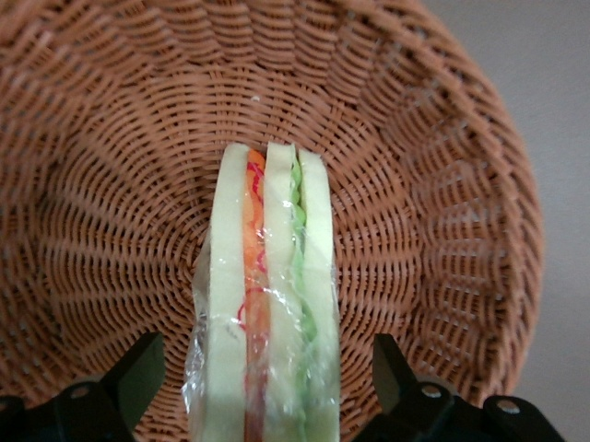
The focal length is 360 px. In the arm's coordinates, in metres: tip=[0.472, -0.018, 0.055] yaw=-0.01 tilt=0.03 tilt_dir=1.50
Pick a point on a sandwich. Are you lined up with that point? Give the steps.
Sandwich: at (267, 304)
Going straight down, the gripper lands at: (271, 340)
Error right in the image ≈ 0.002 m
Error up in the image ≈ 0.029 m
Image right, in the arm's axes = (cos(yaw), sin(yaw)) = (cos(-0.01), sin(-0.01)) = (1.000, -0.010)
Image up, in the arm's axes = (-sin(yaw), cos(yaw)) = (0.010, 1.000)
Move = error right * image right + error up * image up = 0.002 * (1.000, -0.010) + 0.029 * (0.010, 1.000) = (0.002, 0.029) m
Target = tip + move = (0.472, -0.018) + (0.002, 0.029) = (0.474, 0.011) m
Distance to move = sqrt(0.002^2 + 0.029^2) = 0.029 m
Lined up (within 0.02 m)? 0.029 >= 0.02, so no
